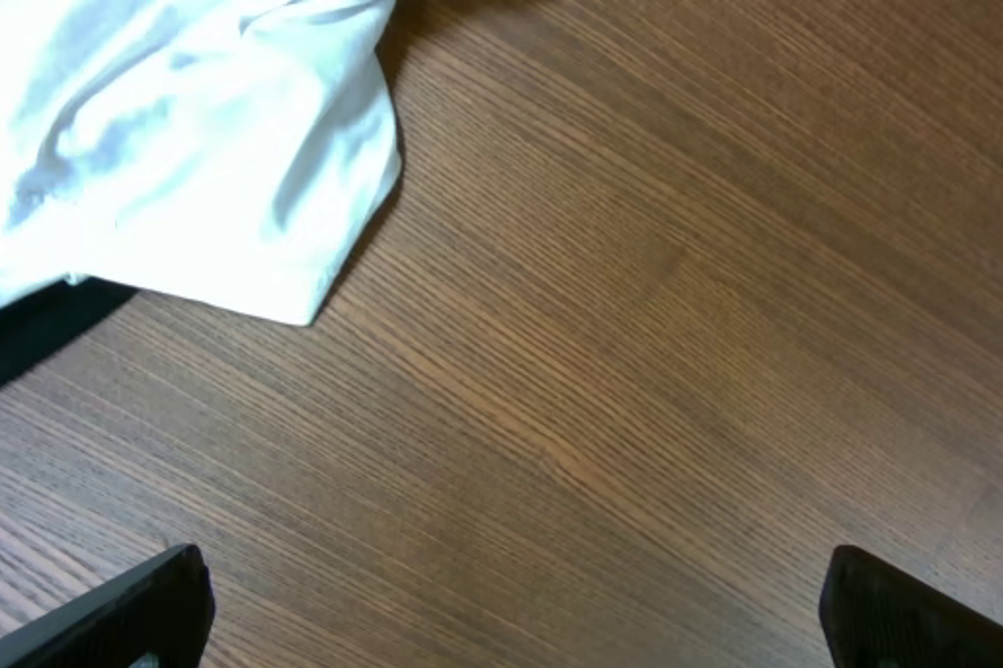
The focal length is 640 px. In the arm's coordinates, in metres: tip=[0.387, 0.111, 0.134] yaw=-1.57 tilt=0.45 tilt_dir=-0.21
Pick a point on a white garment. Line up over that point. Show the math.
White garment: at (145, 139)
Spot straight below the gripper: (480, 436)
Error right in the image ~ -0.104 m
Error up in the image ~ 0.096 m
Image right, in the arm's axes = (cos(yaw), sin(yaw)) = (cos(-1.57), sin(-1.57)) = (0.001, -1.000)
Image up, in the arm's axes = (-sin(yaw), cos(yaw)) = (1.000, 0.001)
Move = error right * image right + error up * image up = -0.104 * (0.001, -1.000) + 0.096 * (1.000, 0.001) = (0.096, 0.104) m
New position = tip + move = (0.387, 0.111) + (0.096, 0.104) = (0.483, 0.215) m
Length of the move = sqrt(0.096**2 + 0.104**2) = 0.142 m
Lined up before the move (within 0.02 m)? 0.142 >= 0.02, so no
